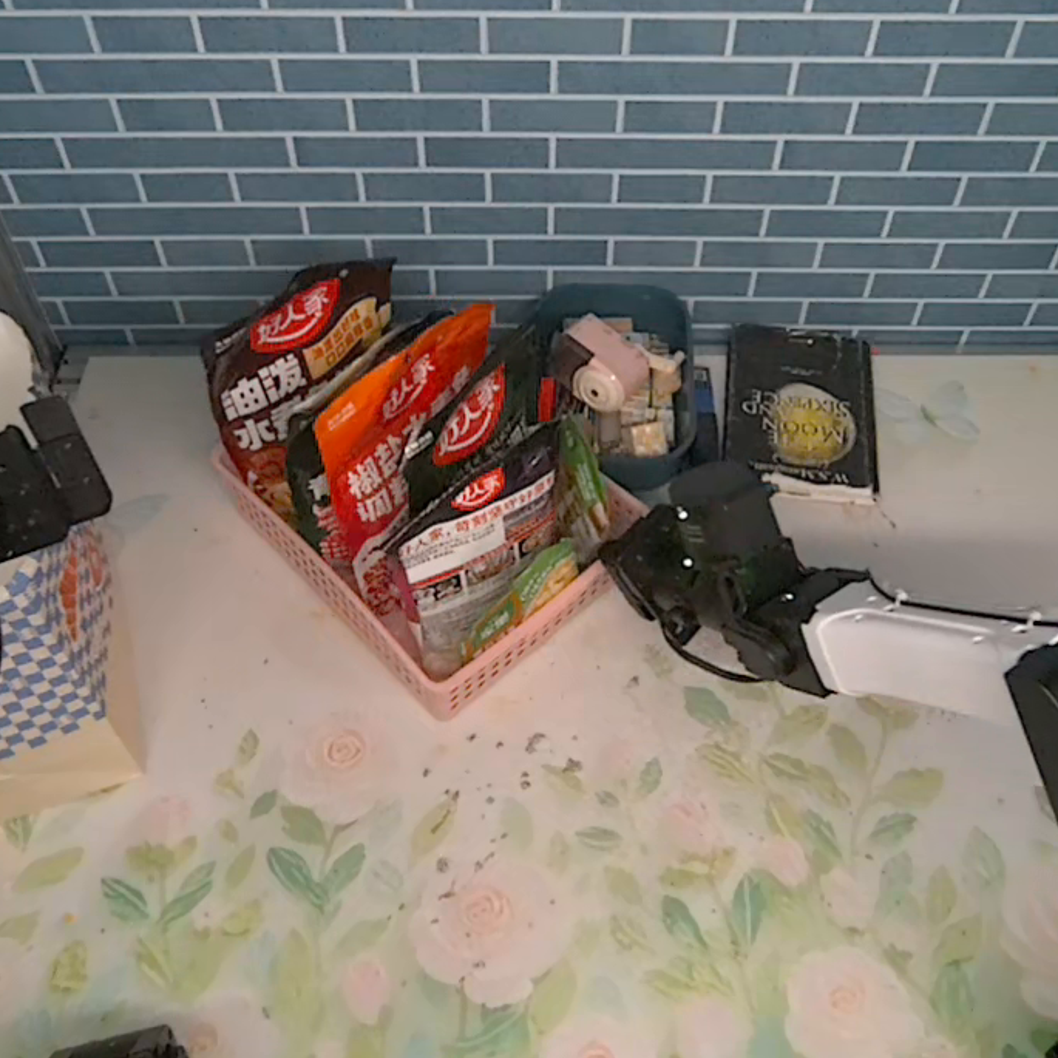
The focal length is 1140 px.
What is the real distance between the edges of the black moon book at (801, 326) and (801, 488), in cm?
21.0
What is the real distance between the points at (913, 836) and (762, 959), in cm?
15.8
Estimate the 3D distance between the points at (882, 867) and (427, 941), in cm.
35.6
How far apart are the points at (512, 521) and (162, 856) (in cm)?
37.9
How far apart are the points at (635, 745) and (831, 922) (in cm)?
20.0
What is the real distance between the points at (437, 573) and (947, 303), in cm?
67.5
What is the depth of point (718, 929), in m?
0.856
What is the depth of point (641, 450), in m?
1.113
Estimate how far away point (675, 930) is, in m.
0.856
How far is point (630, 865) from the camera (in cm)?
88.3
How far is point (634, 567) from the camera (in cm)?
86.8
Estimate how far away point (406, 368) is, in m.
0.882
